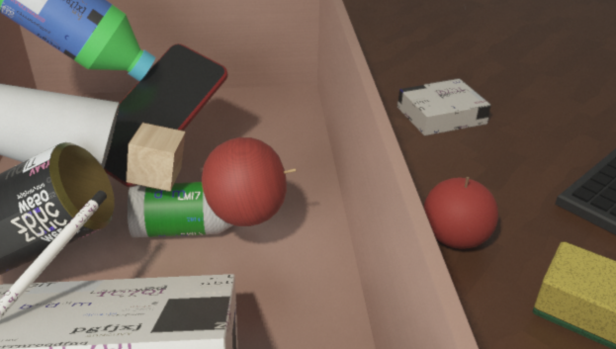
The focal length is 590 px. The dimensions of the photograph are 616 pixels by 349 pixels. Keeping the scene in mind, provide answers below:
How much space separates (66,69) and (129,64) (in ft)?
0.79

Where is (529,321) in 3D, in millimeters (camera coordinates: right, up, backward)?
(181, -121, -505)

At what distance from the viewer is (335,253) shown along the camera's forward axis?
0.56 meters

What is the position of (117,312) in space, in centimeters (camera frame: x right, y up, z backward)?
(-11.8, -8.6, -36.6)

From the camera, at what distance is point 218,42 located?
770 mm

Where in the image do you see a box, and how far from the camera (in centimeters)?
(443, 107), 72.9 centimeters

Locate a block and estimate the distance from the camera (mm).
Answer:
[155, 156], 506 mm

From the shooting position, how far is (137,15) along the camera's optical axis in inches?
29.05

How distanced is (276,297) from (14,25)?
487 millimetres

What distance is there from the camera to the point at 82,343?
0.31 meters

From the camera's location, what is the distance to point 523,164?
2.243 ft

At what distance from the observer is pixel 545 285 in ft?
1.60

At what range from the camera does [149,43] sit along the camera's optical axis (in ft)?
2.50

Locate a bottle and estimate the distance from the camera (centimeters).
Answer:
(171, 212), 54.0 centimeters

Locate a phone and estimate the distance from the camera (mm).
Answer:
[163, 101], 583 mm

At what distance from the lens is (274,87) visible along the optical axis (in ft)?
2.67
